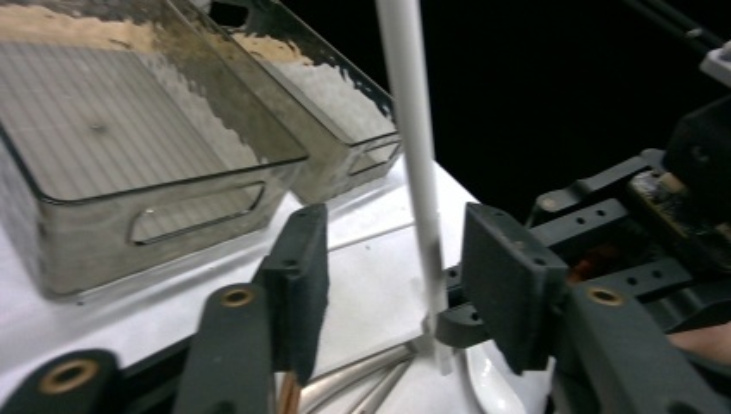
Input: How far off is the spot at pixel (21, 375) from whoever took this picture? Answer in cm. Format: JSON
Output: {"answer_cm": 16.6}
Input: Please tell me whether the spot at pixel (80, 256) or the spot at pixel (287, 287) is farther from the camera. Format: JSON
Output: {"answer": "spot at pixel (80, 256)"}
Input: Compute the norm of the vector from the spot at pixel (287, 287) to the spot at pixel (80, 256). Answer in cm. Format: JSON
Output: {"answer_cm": 16.0}
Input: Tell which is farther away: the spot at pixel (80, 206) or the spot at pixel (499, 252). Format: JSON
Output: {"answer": "spot at pixel (80, 206)"}
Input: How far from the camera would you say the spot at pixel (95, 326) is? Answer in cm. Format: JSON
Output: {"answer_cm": 19.3}
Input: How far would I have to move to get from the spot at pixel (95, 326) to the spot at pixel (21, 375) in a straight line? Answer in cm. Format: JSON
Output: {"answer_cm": 3.2}
